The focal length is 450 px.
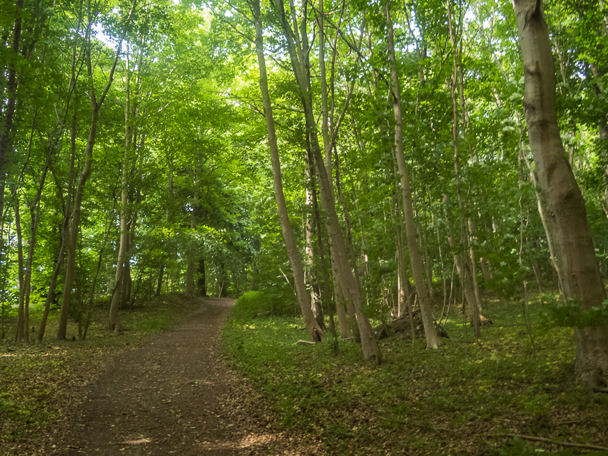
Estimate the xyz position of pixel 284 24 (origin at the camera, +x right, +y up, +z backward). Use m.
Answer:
(-0.40, 4.00, -8.70)

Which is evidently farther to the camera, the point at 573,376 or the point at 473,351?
the point at 473,351

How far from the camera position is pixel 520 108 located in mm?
10529

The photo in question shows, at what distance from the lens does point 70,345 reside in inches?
474

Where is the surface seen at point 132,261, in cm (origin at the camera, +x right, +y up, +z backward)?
(-738, -145, -1866)

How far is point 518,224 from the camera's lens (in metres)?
16.6

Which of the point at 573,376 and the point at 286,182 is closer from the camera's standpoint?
the point at 573,376

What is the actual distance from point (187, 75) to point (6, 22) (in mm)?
10471

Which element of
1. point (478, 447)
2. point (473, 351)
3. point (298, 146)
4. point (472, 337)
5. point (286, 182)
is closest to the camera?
point (478, 447)

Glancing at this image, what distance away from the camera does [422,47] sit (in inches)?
404

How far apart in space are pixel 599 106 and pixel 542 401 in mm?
5120

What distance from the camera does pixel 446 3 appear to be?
9.50 m

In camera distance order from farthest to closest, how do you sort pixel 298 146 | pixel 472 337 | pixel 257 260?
pixel 257 260 → pixel 298 146 → pixel 472 337

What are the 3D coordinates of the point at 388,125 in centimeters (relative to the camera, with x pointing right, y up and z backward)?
(182, 224, -986)

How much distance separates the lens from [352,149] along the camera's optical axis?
13459mm

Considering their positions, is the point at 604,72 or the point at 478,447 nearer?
the point at 478,447

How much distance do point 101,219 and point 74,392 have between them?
11.9m

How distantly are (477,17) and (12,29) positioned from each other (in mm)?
13482

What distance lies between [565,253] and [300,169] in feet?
33.9

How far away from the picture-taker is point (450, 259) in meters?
13.7

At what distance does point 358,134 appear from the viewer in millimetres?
11936

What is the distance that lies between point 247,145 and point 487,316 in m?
10.3

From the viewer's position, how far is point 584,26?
7970 millimetres
